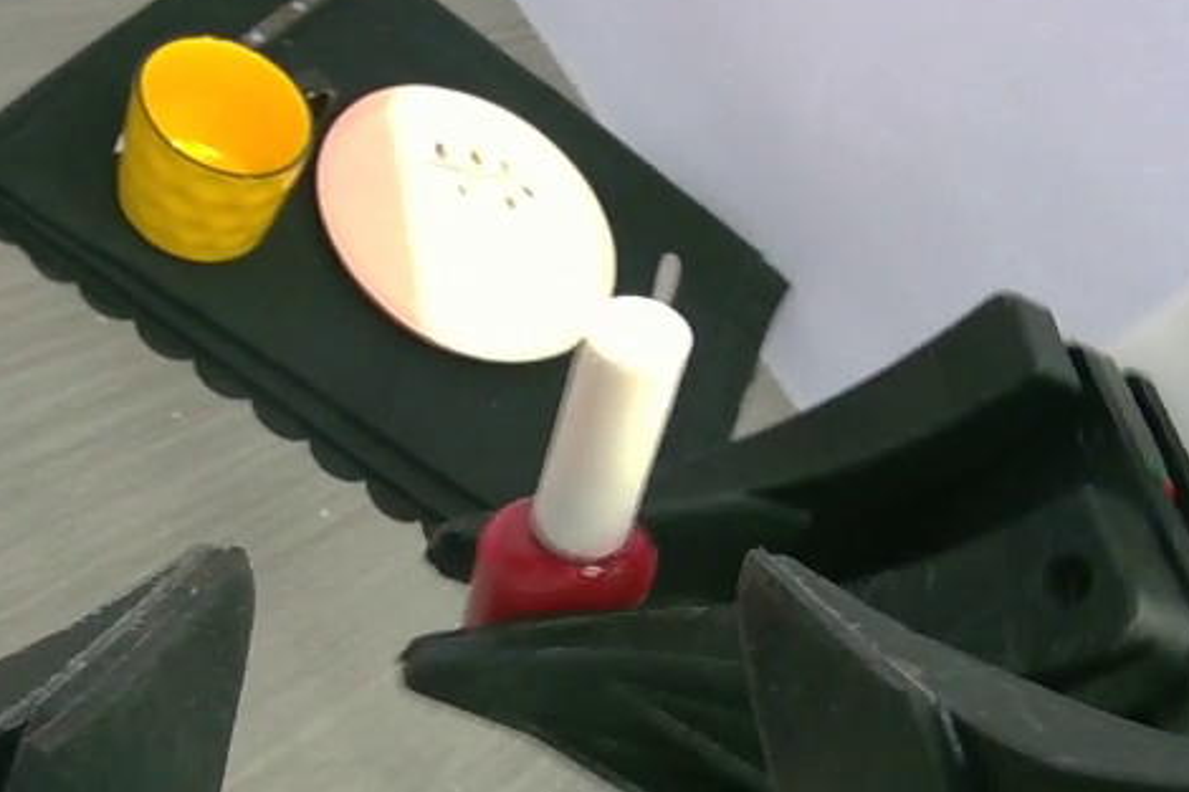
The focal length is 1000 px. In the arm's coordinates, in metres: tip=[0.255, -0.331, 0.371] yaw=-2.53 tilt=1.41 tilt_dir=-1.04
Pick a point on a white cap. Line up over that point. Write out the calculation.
White cap: pixel (631, 358)
Where the gripper would land: (396, 651)
Gap right in the picture ~ 0.004 m
Gap up in the picture ~ 0.022 m
Picture right, in the arm's axes = (cos(yaw), sin(yaw)) = (cos(-2.53), sin(-2.53)) = (-0.819, -0.574)
Picture up, in the arm's axes = (-sin(yaw), cos(yaw)) = (0.574, -0.819)
Move = gap right * picture right + gap up * picture up = 0.004 * (-0.819, -0.574) + 0.022 * (0.574, -0.819) = (0.009, -0.020) m
Target = tip + move = (0.255, -0.331) + (0.009, -0.020) = (0.264, -0.351) m
Length of the move = sqrt(0.009**2 + (-0.020)**2) = 0.022 m
Already lined up (within 0.02 m)? 0.022 >= 0.02, so no
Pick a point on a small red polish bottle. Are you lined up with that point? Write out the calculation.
Small red polish bottle: pixel (562, 550)
Where the gripper would land: (396, 651)
Gap right in the picture ~ 0.015 m
Gap up in the picture ~ 0.010 m
Picture right, in the arm's axes = (cos(yaw), sin(yaw)) = (cos(-2.53), sin(-2.53)) = (-0.819, -0.574)
Picture up, in the arm's axes = (-sin(yaw), cos(yaw)) = (0.574, -0.819)
Move = gap right * picture right + gap up * picture up = 0.015 * (-0.819, -0.574) + 0.010 * (0.574, -0.819) = (-0.007, -0.017) m
Target = tip + move = (0.255, -0.331) + (-0.007, -0.017) = (0.248, -0.348) m
Length of the move = sqrt((-0.007)**2 + (-0.017)**2) = 0.018 m
Lined up (within 0.02 m)? 0.018 < 0.02, so yes
